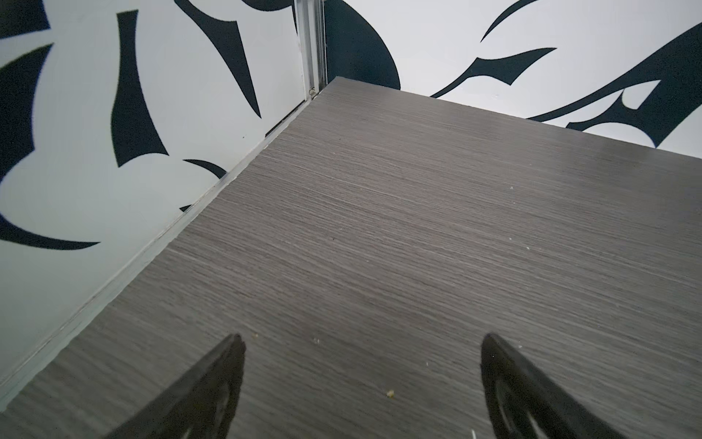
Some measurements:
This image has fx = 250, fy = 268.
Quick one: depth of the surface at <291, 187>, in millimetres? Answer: Around 251 millimetres.
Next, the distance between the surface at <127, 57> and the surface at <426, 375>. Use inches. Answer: Around 12.5 inches.
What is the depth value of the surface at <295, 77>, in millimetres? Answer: Around 422 millimetres.
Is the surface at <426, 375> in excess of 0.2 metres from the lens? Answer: Nope.
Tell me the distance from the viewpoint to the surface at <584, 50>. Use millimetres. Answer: Around 320 millimetres.
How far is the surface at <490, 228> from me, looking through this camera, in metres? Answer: Around 0.228 metres.
